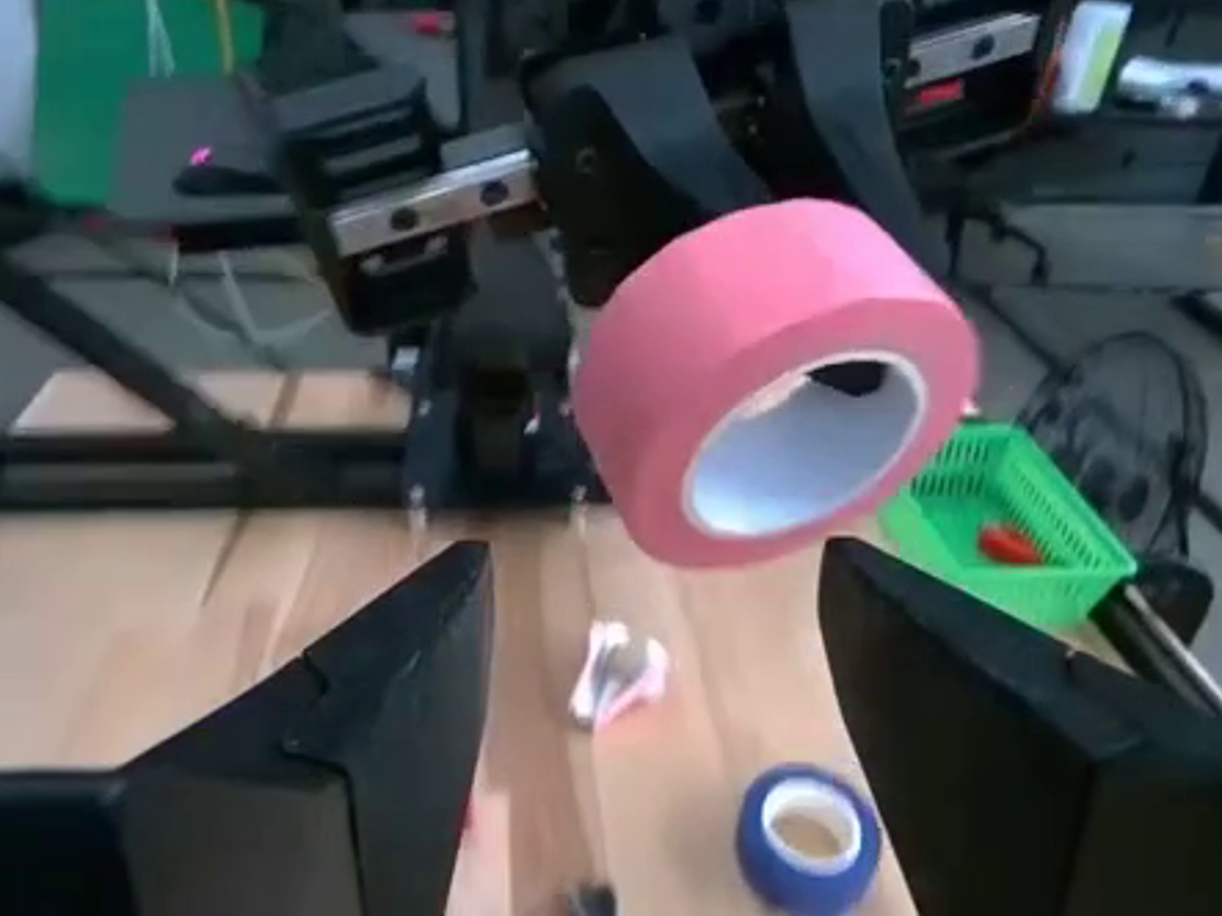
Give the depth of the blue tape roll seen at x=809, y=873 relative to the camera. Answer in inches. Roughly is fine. 15 in.
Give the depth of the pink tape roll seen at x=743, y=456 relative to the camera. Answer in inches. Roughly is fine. 6 in.
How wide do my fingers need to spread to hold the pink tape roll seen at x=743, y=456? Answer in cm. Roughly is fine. 6 cm.
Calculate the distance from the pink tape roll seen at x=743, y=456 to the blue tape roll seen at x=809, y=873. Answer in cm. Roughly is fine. 29 cm.
